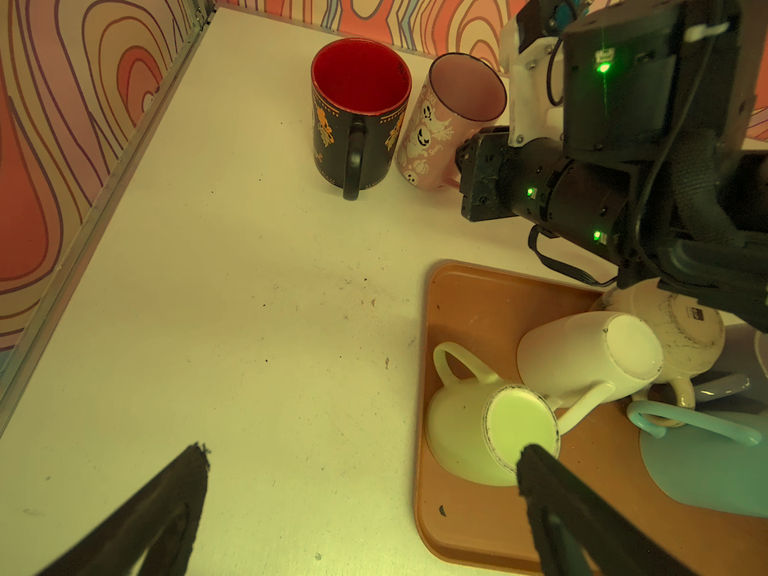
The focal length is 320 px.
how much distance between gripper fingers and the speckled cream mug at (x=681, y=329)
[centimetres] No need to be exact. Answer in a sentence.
Measured from the fingertips, the speckled cream mug at (x=681, y=329) is 35 cm away.

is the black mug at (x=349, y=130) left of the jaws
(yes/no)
Yes.

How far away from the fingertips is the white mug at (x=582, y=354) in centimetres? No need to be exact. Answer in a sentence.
Distance from the claw tips to the white mug at (x=582, y=354) is estimated at 26 cm.

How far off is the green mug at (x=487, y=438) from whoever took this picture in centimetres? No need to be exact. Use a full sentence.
The distance from the camera to the green mug at (x=487, y=438) comes out to 22 cm.

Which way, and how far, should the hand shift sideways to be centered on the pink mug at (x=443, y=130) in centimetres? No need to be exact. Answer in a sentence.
Measured left/right from the fingertips, the pink mug at (x=443, y=130) sits 9 cm right.

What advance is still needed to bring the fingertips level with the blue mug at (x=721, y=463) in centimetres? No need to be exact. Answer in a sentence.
The remaining forward travel before the fingers are even with the blue mug at (x=721, y=463) is 12 cm.

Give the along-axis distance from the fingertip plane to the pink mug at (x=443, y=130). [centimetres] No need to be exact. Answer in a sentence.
Moving straight along its axis, the tool tip reaches the level of the pink mug at (x=443, y=130) after 30 cm.

